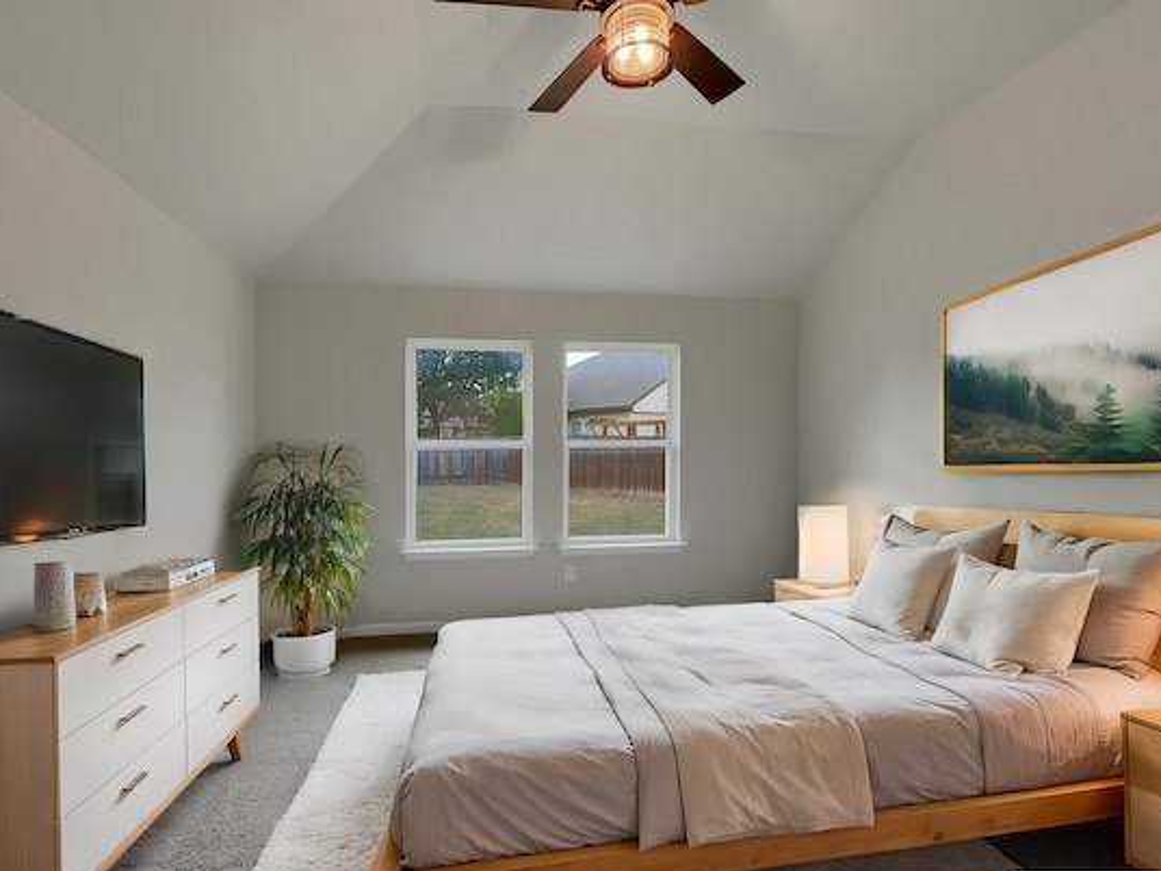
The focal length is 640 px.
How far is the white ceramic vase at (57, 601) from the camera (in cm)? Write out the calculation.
Edge pixels: (54, 561), (54, 632)
Physical size ~ 20.6 cm
Apparent size = 632 - 561 = 71 px
Depth = focal length * physical size / apparent size = 640 * 20.6 / 71 = 185.7 cm
